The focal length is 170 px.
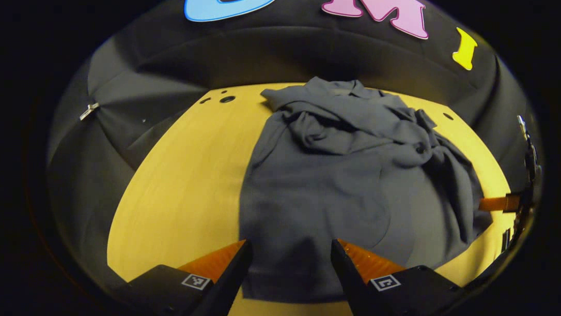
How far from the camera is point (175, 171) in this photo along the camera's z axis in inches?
11.11

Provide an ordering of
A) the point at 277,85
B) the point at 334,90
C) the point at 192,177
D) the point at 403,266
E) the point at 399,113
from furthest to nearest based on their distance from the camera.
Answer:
the point at 277,85 > the point at 334,90 > the point at 399,113 > the point at 192,177 > the point at 403,266

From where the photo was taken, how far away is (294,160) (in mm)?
270

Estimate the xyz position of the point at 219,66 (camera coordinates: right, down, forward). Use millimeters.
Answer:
(-213, -356, 459)

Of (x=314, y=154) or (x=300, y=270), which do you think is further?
(x=314, y=154)

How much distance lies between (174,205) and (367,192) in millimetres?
304

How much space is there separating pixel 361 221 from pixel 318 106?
0.239 metres

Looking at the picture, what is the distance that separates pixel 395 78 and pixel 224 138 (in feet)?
1.963

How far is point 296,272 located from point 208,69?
0.654 metres

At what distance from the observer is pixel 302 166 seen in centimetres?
25.5

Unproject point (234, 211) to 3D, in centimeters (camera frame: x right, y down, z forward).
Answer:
(-6.6, 8.3, 21.5)

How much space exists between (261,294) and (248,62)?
0.627 m

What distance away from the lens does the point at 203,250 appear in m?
0.171

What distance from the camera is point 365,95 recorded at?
0.435 metres

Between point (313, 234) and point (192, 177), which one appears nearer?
point (313, 234)

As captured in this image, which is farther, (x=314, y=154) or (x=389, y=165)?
(x=314, y=154)

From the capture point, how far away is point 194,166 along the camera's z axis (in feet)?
0.944

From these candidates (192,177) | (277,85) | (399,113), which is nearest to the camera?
(192,177)

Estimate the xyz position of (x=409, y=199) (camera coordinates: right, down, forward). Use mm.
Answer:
(195, 68, 187)

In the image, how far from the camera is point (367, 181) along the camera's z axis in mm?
215

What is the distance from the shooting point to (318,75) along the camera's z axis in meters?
0.491

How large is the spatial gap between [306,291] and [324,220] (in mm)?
105

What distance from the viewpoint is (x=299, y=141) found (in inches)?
11.61
